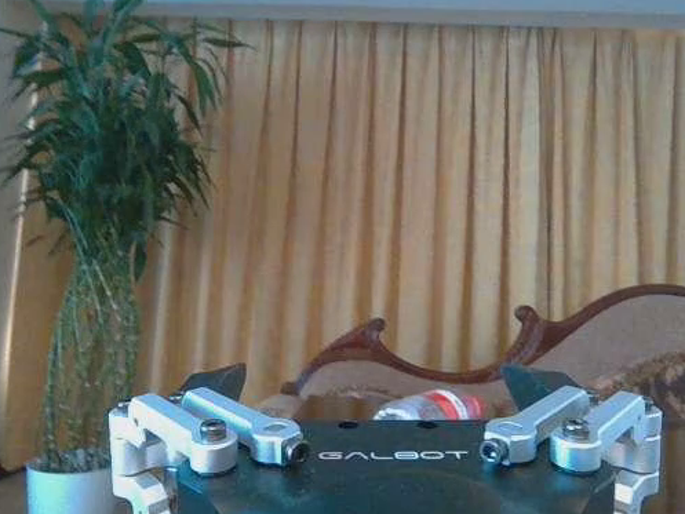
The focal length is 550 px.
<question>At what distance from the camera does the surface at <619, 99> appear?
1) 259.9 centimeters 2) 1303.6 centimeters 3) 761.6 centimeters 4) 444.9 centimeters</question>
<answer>1)</answer>
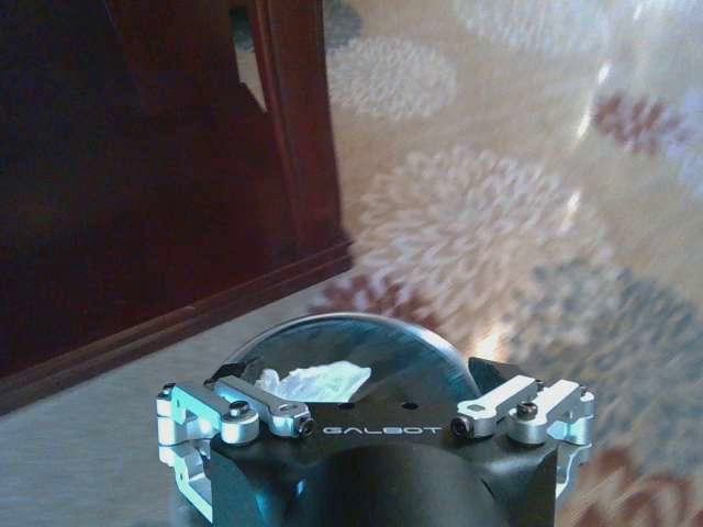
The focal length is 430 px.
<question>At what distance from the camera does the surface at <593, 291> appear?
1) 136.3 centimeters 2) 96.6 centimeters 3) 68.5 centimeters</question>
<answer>3)</answer>
